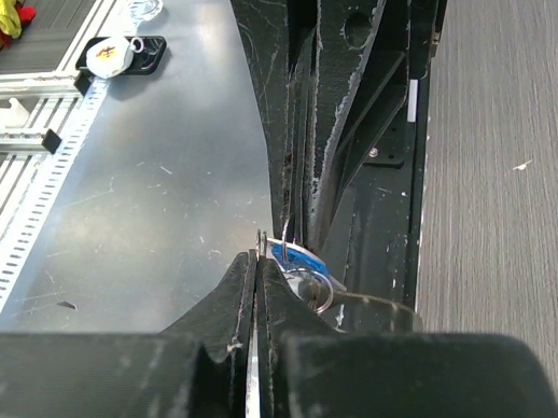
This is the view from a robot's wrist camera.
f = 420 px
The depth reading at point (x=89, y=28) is 0.75 meters.
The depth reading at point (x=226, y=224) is 0.50 meters.
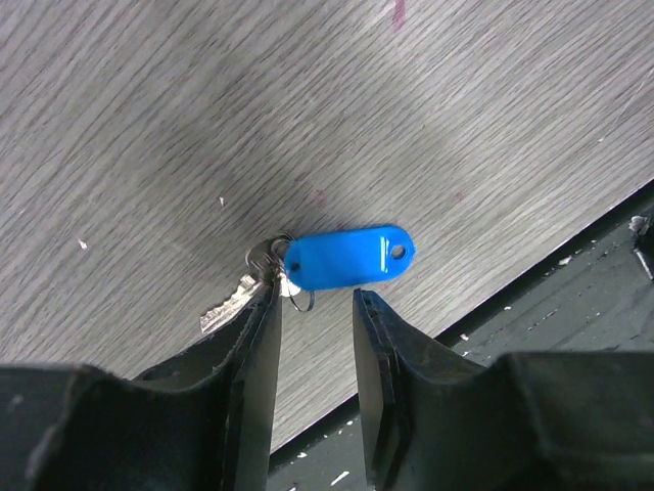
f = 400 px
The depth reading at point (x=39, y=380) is 0.03 meters.
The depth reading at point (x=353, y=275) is 0.15 meters.
